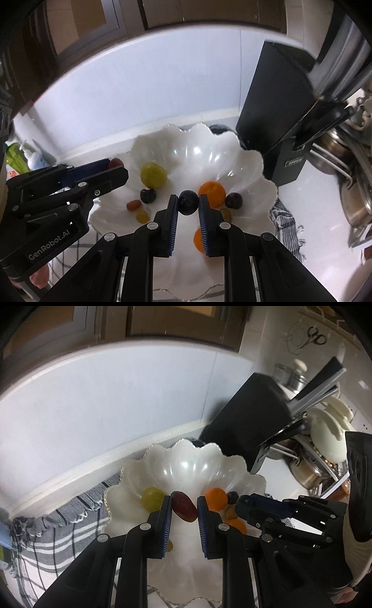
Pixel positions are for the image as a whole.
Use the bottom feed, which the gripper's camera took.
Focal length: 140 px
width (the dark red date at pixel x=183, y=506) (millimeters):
18
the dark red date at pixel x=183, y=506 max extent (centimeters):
3.2
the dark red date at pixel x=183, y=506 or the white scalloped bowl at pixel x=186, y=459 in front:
dark red date
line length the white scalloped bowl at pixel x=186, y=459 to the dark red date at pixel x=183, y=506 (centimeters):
17.7
